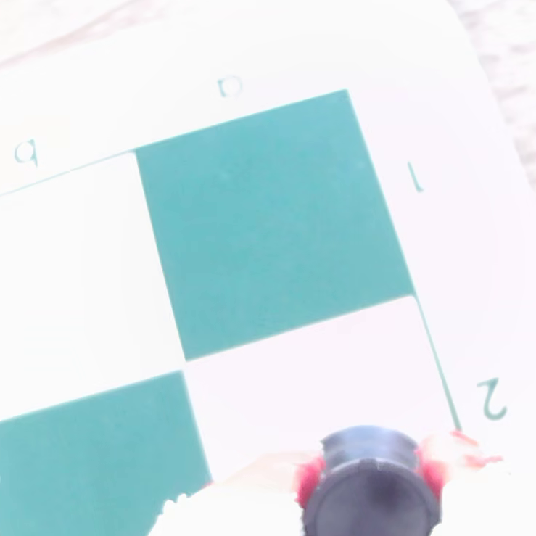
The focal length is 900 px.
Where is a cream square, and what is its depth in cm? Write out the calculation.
Location: (323, 374)
Opposite edges: (198, 429), (434, 360)
Apparent size = sqrt((434 - 198)^2 + (429 - 360)^2) = 246 px
Physical size: about 3.7 cm
Distance from the camera = focal length * physical size / apparent size = 900 * 3.7 / 246 = 13.5 cm
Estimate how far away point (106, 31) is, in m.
0.152
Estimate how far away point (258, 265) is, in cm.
14.0
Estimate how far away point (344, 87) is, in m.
0.148
